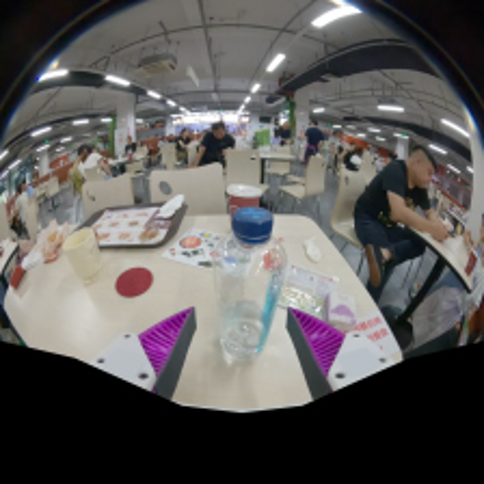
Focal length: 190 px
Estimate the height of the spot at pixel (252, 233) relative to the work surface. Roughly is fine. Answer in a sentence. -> It's 8 inches up.
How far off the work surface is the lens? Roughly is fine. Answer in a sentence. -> It's 11 inches up.
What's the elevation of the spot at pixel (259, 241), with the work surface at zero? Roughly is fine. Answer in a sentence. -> It's 8 inches up.
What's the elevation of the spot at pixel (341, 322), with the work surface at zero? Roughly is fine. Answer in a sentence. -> It's 1 inch up.
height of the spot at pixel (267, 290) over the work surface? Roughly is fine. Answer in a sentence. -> It's 6 inches up.
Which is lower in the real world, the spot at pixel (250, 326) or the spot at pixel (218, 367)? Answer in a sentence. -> The spot at pixel (218, 367) is lower.
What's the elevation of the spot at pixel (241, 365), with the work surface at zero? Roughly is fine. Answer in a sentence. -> It's 0 inches up.
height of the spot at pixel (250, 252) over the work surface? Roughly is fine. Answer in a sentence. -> It's 7 inches up.
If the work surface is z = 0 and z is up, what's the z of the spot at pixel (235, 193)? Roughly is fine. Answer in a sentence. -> It's 5 inches up.
